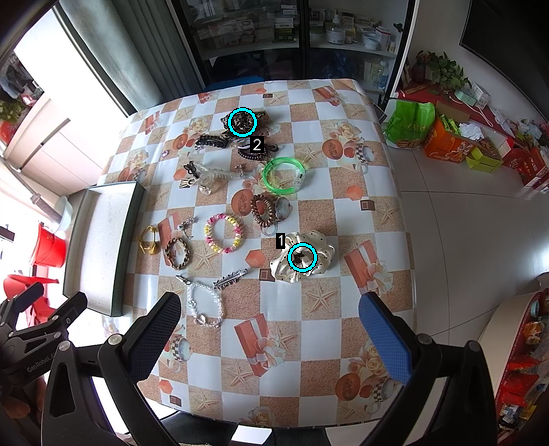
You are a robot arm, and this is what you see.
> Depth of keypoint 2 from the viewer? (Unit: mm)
about 393mm
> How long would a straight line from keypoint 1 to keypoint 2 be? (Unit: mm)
about 300mm
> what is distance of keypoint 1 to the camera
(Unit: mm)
about 301mm
